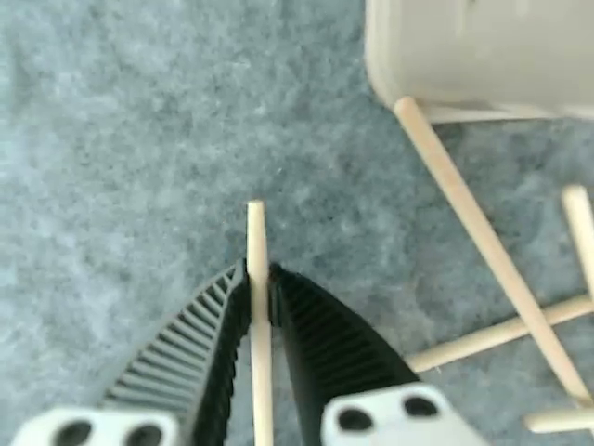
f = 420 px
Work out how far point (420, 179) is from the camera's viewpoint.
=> 12 centimeters.
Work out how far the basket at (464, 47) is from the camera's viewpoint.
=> 12 centimeters.
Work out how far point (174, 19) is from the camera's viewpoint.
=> 11 centimeters.
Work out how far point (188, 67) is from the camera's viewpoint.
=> 11 centimeters.
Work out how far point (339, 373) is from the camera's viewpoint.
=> 9 centimeters.
